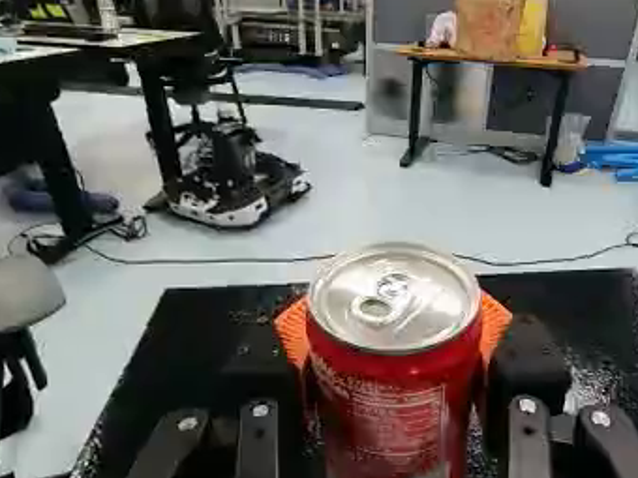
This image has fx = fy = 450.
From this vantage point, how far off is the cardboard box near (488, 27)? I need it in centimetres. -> 212.1
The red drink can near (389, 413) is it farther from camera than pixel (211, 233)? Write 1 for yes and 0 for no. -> 0
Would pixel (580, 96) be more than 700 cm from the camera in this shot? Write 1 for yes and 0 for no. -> 0
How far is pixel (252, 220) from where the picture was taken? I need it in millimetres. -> 2143
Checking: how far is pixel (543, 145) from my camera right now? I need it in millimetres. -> 2881
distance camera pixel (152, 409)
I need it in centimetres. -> 31.3
